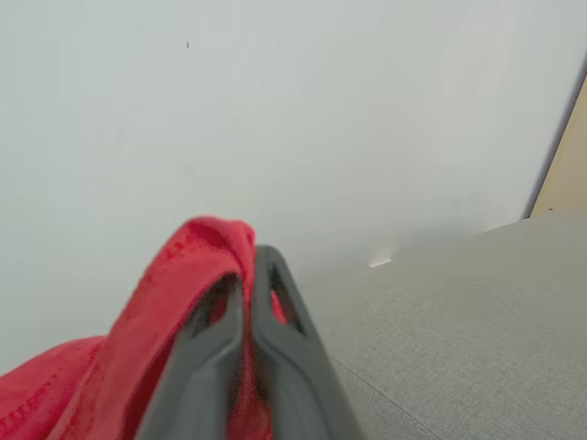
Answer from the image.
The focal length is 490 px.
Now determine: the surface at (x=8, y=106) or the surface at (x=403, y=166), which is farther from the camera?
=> surface at (x=403, y=166)
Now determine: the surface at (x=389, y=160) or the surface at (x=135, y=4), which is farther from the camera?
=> surface at (x=389, y=160)
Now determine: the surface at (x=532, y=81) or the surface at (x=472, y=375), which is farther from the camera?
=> surface at (x=532, y=81)
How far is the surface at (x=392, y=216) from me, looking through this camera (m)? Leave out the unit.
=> 1.134
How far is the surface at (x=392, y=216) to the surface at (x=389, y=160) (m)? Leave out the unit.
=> 0.152
